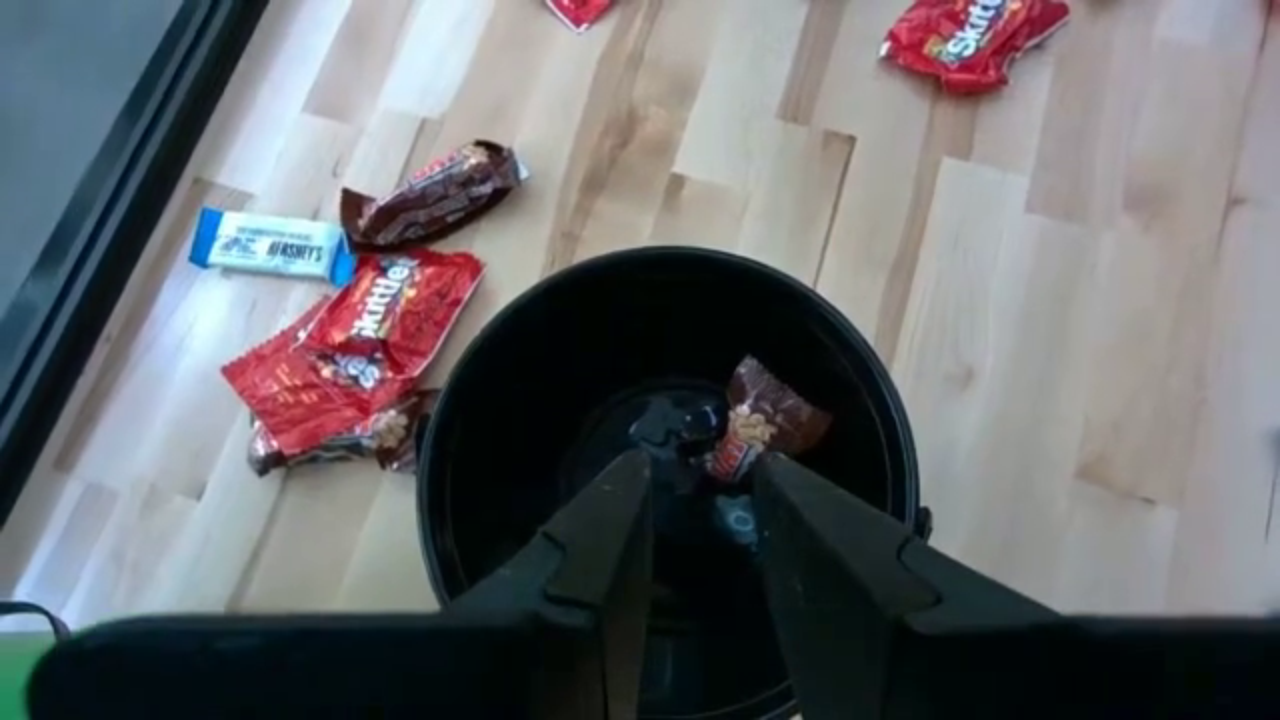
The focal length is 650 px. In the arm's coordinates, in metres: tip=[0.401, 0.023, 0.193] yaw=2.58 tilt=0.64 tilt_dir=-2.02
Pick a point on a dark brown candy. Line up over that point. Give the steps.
Dark brown candy: pixel (761, 423)
Where the gripper would land: (706, 529)
Gap right in the picture: about 0.020 m
Gap up in the picture: about 0.035 m
Picture right, in the arm's axes = (cos(yaw), sin(yaw)) = (cos(2.58), sin(2.58)) = (-0.846, 0.533)
Picture up, in the arm's axes = (-sin(yaw), cos(yaw)) = (-0.533, -0.846)
Move = gap right * picture right + gap up * picture up = 0.020 * (-0.846, 0.533) + 0.035 * (-0.533, -0.846) = (-0.036, -0.019) m
Target = tip + move = (0.401, 0.023) + (-0.036, -0.019) = (0.365, 0.004) m
Length of the move = sqrt((-0.036)^2 + (-0.019)^2) = 0.041 m
Already lined up (within 0.02 m)? 0.041 >= 0.02, so no
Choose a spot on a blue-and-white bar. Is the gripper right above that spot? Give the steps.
Blue-and-white bar: pixel (271, 247)
Where the gripper would land: (706, 529)
Gap right in the picture: about -0.227 m
Gap up in the picture: about 0.145 m
Picture right, in the arm's axes = (cos(yaw), sin(yaw)) = (cos(2.58), sin(2.58)) = (-0.846, 0.533)
Picture up, in the arm's axes = (-sin(yaw), cos(yaw)) = (-0.533, -0.846)
Move = gap right * picture right + gap up * picture up = -0.227 * (-0.846, 0.533) + 0.145 * (-0.533, -0.846) = (0.115, -0.244) m
Target = tip + move = (0.401, 0.023) + (0.115, -0.244) = (0.516, -0.221) m
Length of the move = sqrt(0.115^2 + (-0.244)^2) = 0.270 m
Lined up (within 0.02 m)? 0.270 >= 0.02, so no
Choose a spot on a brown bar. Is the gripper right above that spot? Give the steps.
Brown bar: pixel (431, 193)
Where the gripper would land: (706, 529)
Gap right in the picture: about -0.133 m
Gap up in the picture: about 0.163 m
Picture right, in the arm's axes = (cos(yaw), sin(yaw)) = (cos(2.58), sin(2.58)) = (-0.846, 0.533)
Picture up, in the arm's axes = (-sin(yaw), cos(yaw)) = (-0.533, -0.846)
Move = gap right * picture right + gap up * picture up = -0.133 * (-0.846, 0.533) + 0.163 * (-0.533, -0.846) = (0.026, -0.209) m
Target = tip + move = (0.401, 0.023) + (0.026, -0.209) = (0.427, -0.186) m
Length of the move = sqrt(0.026^2 + (-0.209)^2) = 0.211 m
Lined up (within 0.02 m)? 0.211 >= 0.02, so no
